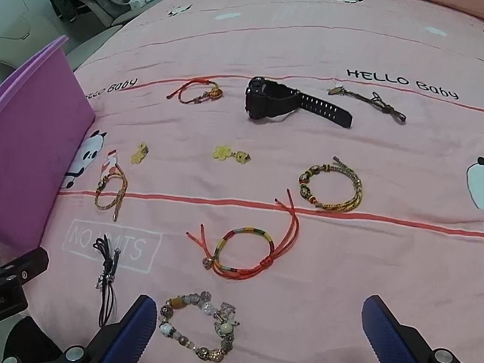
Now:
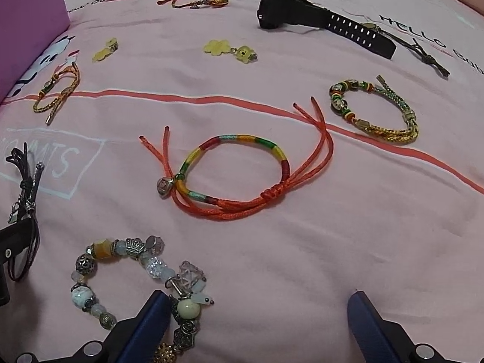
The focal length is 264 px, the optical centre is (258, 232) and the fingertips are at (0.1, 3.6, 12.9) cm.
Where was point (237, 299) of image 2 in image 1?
[253, 321]
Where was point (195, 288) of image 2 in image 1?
[229, 316]
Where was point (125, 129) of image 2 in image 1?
[174, 225]
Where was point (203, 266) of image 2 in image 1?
[233, 304]
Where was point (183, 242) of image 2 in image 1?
[221, 293]
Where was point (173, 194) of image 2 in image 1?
[212, 266]
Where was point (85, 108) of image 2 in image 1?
[139, 208]
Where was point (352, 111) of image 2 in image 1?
[313, 195]
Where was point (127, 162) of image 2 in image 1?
[181, 248]
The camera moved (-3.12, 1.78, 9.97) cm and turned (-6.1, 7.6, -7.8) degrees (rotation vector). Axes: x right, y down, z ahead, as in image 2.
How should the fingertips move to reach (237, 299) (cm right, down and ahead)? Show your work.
Match in image 1: (253, 321)
Lens distortion: small
With the camera's turn undone = (253, 321) rotated by (6.1, -7.6, 7.8) degrees = (208, 288)
Shift in x = 208 - 237 = -29 px
Pixels from centre = 208 - 258 = -50 px
Depth = (focal length · move right - pixels from centre · move ahead) / shift = (264 · (-3.12) - (-50) · 9.97) / (-29) = (-823.68 - (-498.5)) / (-29) = -325.18 / (-29) = 11.2 cm
Right of the camera ≈ -0.9 cm
Down from the camera ≈ 3.0 cm
Offset = (right, down, depth) - fingertips = (-0.9, 3.0, 11.2) - (0.1, 3.6, 12.9) = (-1.0, -0.6, -1.7) cm
Between the fingers? maybe
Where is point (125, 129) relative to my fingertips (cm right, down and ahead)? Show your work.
Match in image 1: (174, 225)
Lens distortion: too large to triangulate
Estimated depth ≈ 14.0 cm
Right of the camera ≈ -8.3 cm
Down from the camera ≈ -6.4 cm
Offset = (right, down, depth) - fingertips = (-8.3, -6.4, 14.0) - (0.1, 3.6, 12.9) = (-8.4, -10.0, 1.1) cm
Between the fingers? no
